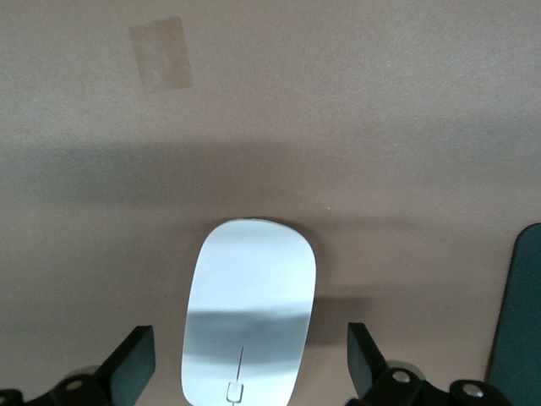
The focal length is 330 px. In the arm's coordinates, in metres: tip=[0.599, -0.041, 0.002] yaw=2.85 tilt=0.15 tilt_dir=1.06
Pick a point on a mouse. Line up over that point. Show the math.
Mouse: pixel (249, 304)
Where the gripper would land: (252, 330)
Gap right in the picture ≈ -0.001 m
Gap up in the picture ≈ 0.017 m
Picture right, in the arm's axes = (cos(yaw), sin(yaw)) = (cos(2.85), sin(2.85)) = (-0.958, 0.287)
Picture up, in the arm's axes = (-sin(yaw), cos(yaw)) = (-0.287, -0.958)
Move = gap right × picture right + gap up × picture up = -0.001 × (-0.958, 0.287) + 0.017 × (-0.287, -0.958) = (-0.004, -0.017) m
Target = tip + move = (0.599, -0.041) + (-0.004, -0.017) = (0.595, -0.058) m
Length of the move = √((-0.004)² + (-0.017)²) = 0.017 m
Already lined up (within 0.02 m)? 0.017 < 0.02, so yes
